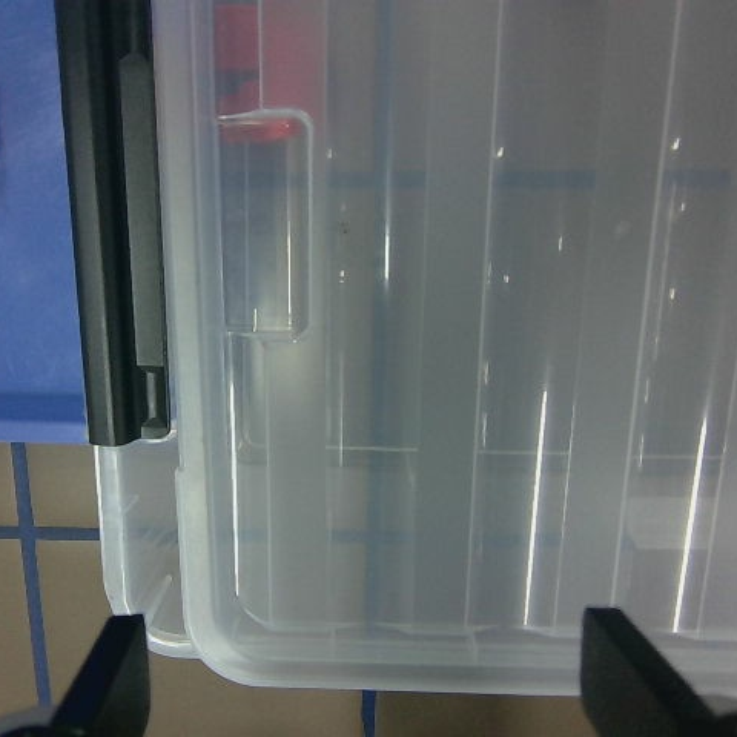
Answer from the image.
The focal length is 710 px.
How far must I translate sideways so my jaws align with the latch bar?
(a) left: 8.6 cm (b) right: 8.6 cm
(a) left: 8.6 cm
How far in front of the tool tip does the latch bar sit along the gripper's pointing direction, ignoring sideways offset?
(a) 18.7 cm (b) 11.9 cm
(b) 11.9 cm
